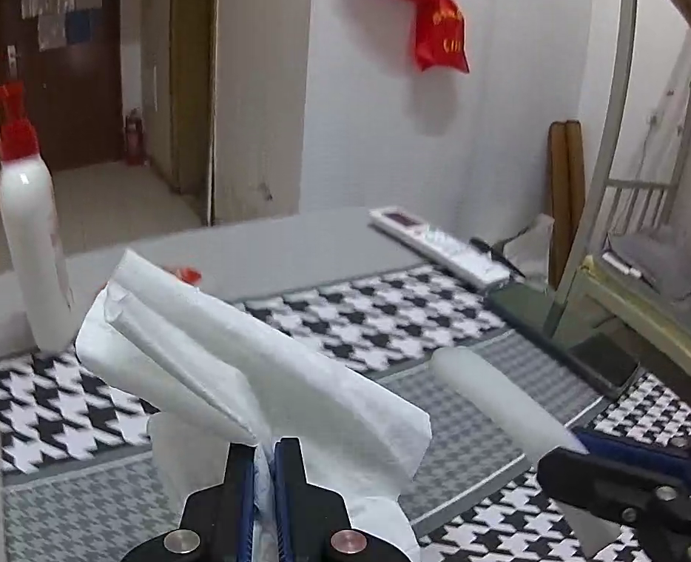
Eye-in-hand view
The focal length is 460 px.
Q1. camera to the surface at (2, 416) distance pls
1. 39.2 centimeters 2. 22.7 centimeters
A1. 2. 22.7 centimeters

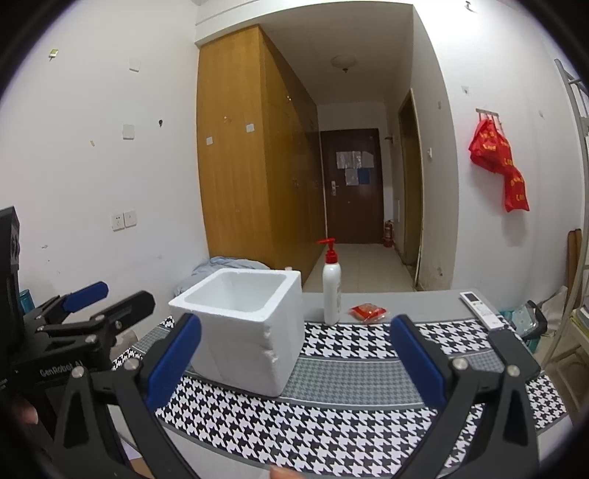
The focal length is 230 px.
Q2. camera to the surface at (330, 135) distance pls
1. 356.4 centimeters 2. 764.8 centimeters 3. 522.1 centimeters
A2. 1. 356.4 centimeters

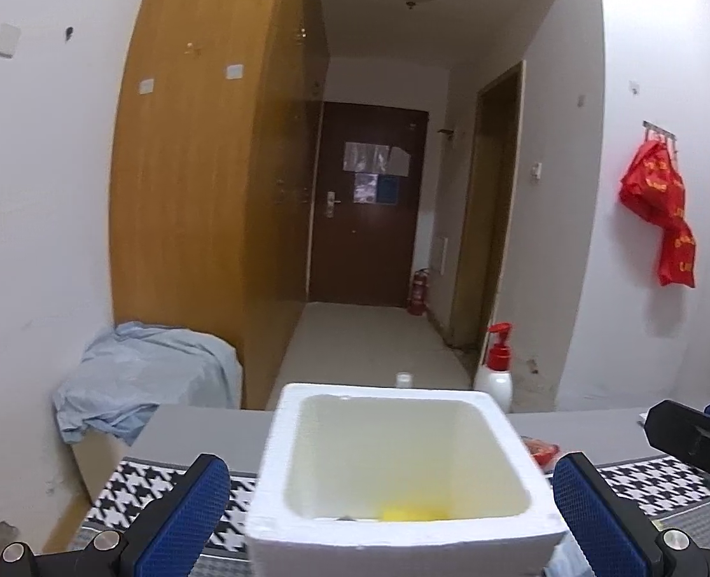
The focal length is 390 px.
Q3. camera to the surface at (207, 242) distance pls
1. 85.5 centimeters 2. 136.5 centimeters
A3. 2. 136.5 centimeters

